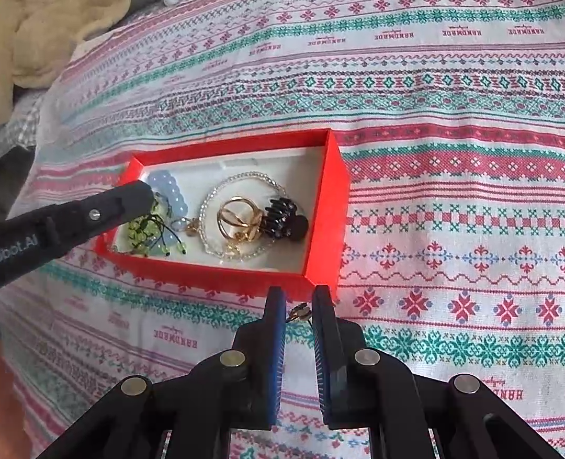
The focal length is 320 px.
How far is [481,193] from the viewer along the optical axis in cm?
17.6

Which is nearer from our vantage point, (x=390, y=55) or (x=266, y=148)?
(x=266, y=148)

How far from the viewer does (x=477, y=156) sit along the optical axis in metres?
0.185

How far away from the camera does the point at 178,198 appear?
22.9 centimetres

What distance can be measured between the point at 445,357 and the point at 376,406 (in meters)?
0.114

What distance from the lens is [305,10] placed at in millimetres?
310

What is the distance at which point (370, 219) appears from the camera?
21.0 cm

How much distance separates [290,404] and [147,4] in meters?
0.847

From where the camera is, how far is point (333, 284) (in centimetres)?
18.9

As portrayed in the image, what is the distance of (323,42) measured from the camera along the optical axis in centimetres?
29.3

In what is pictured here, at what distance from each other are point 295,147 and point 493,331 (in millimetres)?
164

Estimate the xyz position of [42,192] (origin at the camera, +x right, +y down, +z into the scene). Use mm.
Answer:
(-358, -49, 381)

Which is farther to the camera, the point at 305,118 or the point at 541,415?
the point at 305,118

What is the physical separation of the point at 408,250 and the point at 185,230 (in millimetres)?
148

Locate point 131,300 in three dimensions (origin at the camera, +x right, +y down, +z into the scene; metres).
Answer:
(-0.128, 0.061, 0.249)

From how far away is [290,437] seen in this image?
16.2 centimetres

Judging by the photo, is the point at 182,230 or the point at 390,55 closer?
the point at 182,230

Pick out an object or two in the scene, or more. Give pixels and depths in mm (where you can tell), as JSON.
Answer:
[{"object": "patterned bedspread", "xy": [508, 212], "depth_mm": 166}, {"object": "clear bead strand", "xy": [215, 191]}, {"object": "red box", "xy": [330, 212], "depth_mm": 179}]
